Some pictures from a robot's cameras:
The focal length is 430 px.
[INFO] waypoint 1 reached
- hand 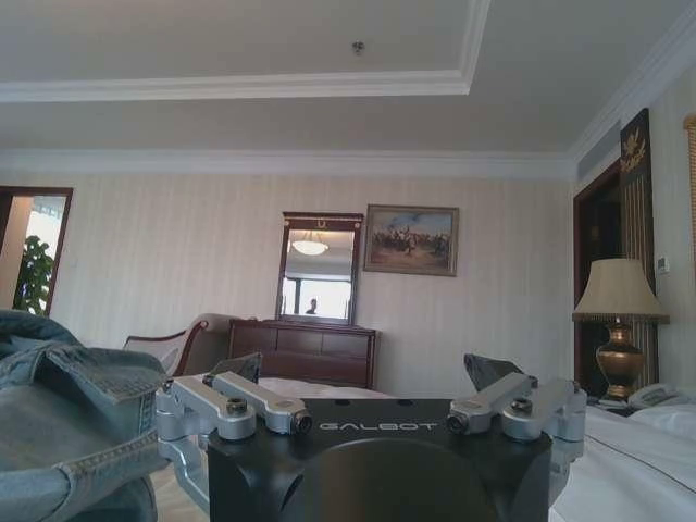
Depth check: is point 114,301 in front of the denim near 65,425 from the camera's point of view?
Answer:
no
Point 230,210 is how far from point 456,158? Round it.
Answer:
2.1 m
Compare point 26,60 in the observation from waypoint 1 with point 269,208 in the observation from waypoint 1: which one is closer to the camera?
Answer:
point 26,60 in the observation from waypoint 1
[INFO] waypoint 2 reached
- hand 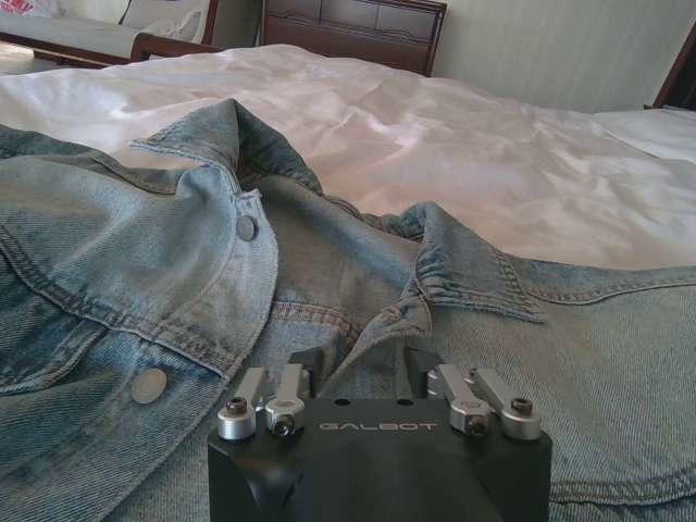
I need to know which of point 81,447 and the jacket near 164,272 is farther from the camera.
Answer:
the jacket near 164,272
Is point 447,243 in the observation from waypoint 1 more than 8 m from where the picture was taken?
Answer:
no
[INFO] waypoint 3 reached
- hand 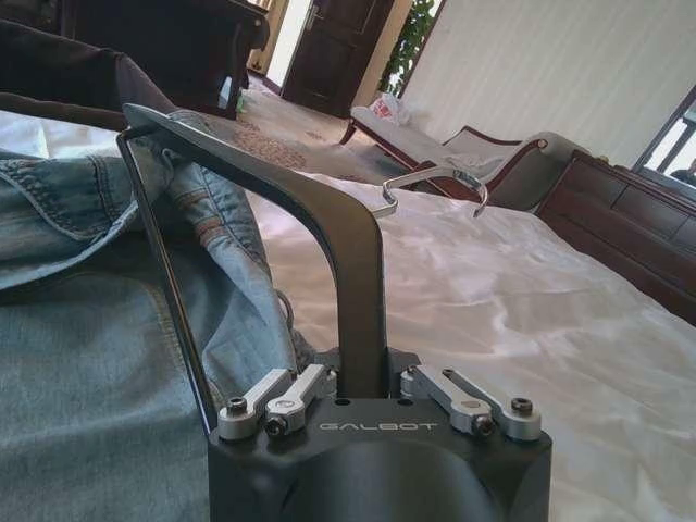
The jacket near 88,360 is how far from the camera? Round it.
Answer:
0.3 m
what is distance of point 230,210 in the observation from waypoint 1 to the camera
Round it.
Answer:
4.1 m
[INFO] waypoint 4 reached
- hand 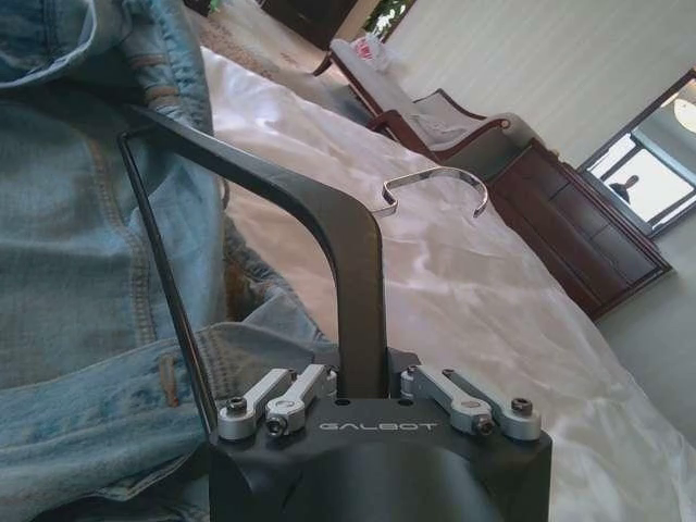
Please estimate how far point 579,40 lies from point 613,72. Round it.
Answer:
0.4 m
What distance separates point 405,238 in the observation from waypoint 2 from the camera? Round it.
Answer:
0.3 m
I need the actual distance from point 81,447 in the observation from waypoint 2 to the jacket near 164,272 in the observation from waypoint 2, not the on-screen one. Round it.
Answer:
0.1 m
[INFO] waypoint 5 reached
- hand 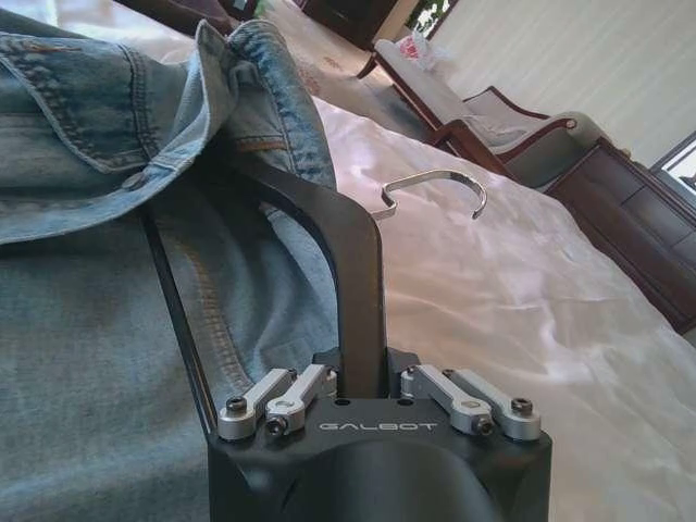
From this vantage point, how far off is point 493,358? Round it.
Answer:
0.5 m
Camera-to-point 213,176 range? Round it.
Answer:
0.4 m
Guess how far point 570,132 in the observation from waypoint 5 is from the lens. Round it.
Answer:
2.5 m
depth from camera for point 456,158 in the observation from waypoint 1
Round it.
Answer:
3.8 m
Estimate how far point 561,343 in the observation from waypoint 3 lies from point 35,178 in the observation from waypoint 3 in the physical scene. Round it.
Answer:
0.7 m
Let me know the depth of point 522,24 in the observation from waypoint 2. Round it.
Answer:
2.9 m
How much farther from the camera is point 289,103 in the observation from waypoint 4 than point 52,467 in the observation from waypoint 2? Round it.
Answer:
0.7 m
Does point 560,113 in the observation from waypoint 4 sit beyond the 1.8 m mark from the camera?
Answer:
yes
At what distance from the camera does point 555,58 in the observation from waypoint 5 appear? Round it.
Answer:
3.3 m
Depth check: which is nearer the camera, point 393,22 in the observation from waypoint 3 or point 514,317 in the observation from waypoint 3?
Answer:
point 514,317 in the observation from waypoint 3
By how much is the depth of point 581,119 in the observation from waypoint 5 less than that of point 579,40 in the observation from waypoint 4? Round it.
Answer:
0.6 m
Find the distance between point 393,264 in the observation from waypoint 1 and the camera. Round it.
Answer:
3.7 m
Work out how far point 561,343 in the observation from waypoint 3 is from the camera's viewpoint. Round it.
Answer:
0.7 m
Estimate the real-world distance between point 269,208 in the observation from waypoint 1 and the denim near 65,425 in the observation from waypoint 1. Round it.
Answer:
3.8 m
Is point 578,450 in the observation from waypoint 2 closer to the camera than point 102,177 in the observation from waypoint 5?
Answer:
yes
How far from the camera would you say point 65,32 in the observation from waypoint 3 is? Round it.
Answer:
2.6 m
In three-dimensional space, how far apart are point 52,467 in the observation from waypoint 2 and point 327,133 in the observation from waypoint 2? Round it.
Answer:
0.5 m
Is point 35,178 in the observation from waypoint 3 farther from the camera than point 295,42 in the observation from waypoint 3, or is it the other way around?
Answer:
point 295,42 in the observation from waypoint 3
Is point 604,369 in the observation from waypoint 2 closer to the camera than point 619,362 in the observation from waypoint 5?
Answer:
yes
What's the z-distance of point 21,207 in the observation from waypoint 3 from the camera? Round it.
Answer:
0.4 m
